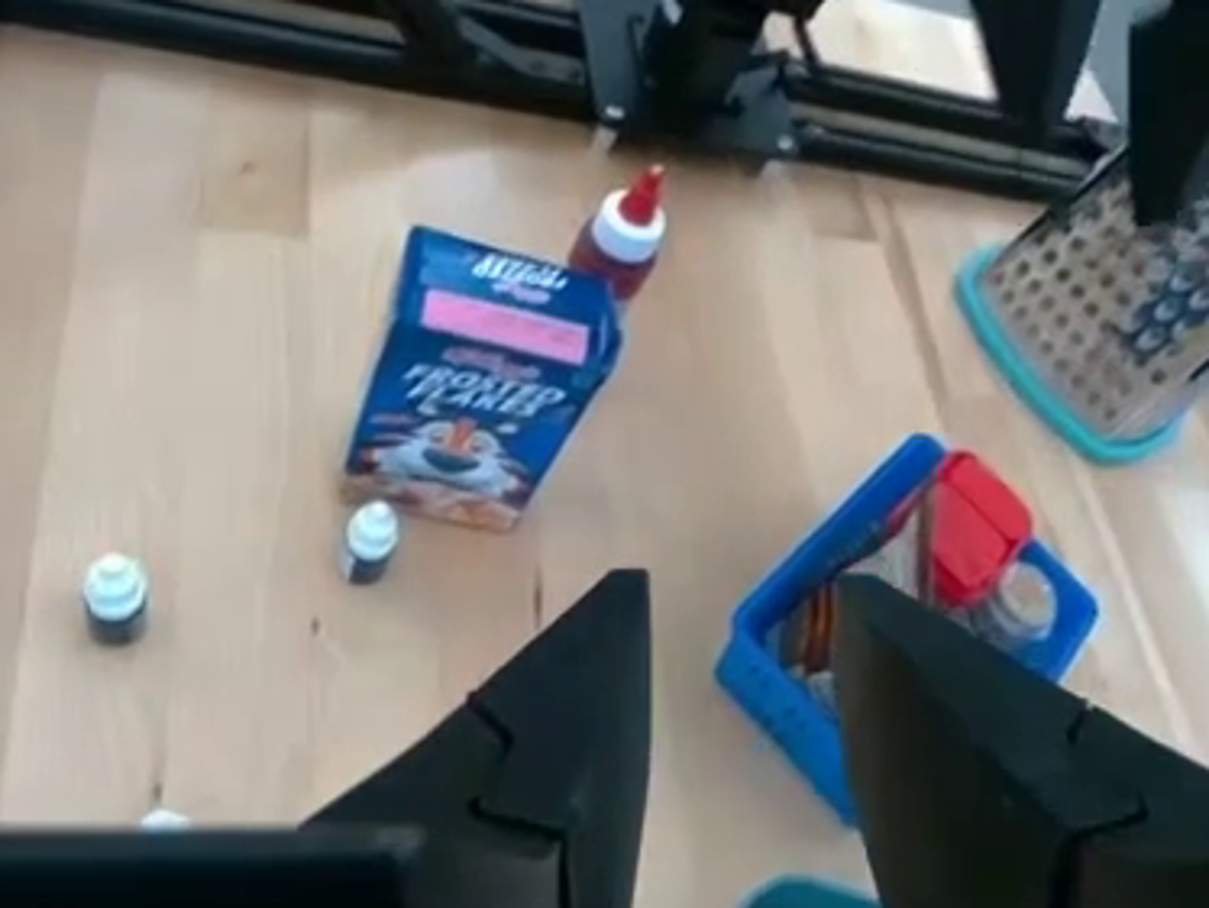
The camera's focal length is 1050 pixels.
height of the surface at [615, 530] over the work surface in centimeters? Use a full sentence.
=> Relative to the work surface, the height of the surface at [615, 530] is 0.0 cm.
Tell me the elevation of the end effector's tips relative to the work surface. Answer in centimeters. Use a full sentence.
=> The fingertips are 29.8 cm off the work surface.
